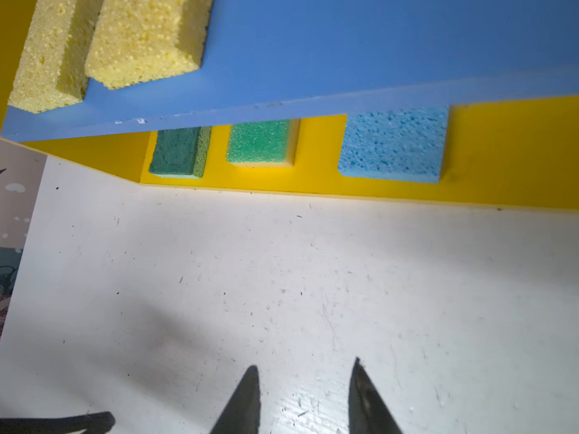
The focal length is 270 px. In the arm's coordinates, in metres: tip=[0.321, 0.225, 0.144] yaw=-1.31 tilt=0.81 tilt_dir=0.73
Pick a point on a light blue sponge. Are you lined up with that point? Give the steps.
Light blue sponge: pixel (392, 142)
Spot straight below the gripper: (377, 334)
Error right in the image ≈ 0.024 m
Error up in the image ≈ 0.133 m
Image right, in the arm's axes = (cos(yaw), sin(yaw)) = (cos(-1.31), sin(-1.31)) = (0.258, -0.966)
Image up, in the arm's axes = (-sin(yaw), cos(yaw)) = (0.966, 0.258)
Move = error right · image right + error up · image up = 0.024 · (0.258, -0.966) + 0.133 · (0.966, 0.258) = (0.135, 0.011) m
New position = tip + move = (0.321, 0.225) + (0.135, 0.011) = (0.456, 0.236) m
Length of the move = √(0.135² + 0.011²) = 0.135 m
Lined up (within 0.02 m)? 0.135 ≥ 0.02, so no
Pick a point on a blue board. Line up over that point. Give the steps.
Blue board: pixel (314, 51)
Spot straight below the gripper: (377, 334)
Error right in the image ≈ 0.010 m (measured parallel to the ground, though from here the point appears left of the landing spot)
Error up in the image ≈ 0.111 m
Image right, in the arm's axes = (cos(yaw), sin(yaw)) = (cos(-1.31), sin(-1.31)) = (0.258, -0.966)
Image up, in the arm's axes = (-sin(yaw), cos(yaw)) = (0.966, 0.258)
Move = error right · image right + error up · image up = 0.010 · (0.258, -0.966) + 0.111 · (0.966, 0.258) = (0.110, 0.019) m
New position = tip + move = (0.321, 0.225) + (0.110, 0.019) = (0.431, 0.244) m
Length of the move = √(0.110² + 0.019²) = 0.112 m
Lined up to begin with (within 0.02 m)? 0.112 ≥ 0.02, so no
